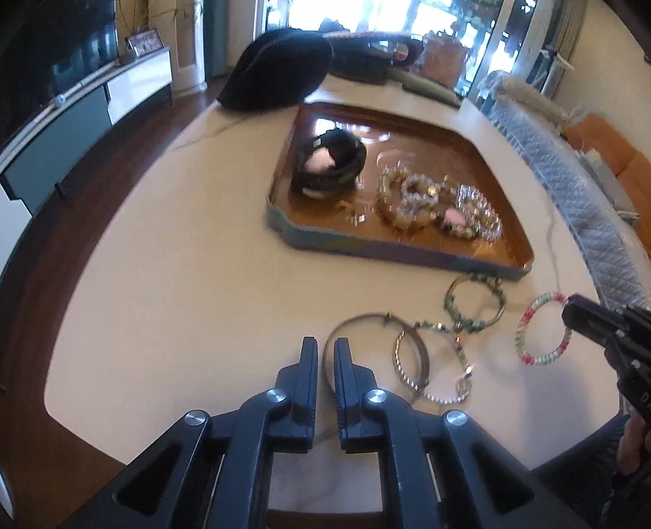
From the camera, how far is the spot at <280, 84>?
About 280 mm.
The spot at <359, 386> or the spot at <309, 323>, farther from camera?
Looks like the spot at <309, 323>.
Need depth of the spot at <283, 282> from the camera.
Around 167 mm.
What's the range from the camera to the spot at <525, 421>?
That's 125 mm.
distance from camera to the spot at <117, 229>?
The camera is 172 mm from the spot at <117, 229>.
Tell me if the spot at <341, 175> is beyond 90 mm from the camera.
Yep
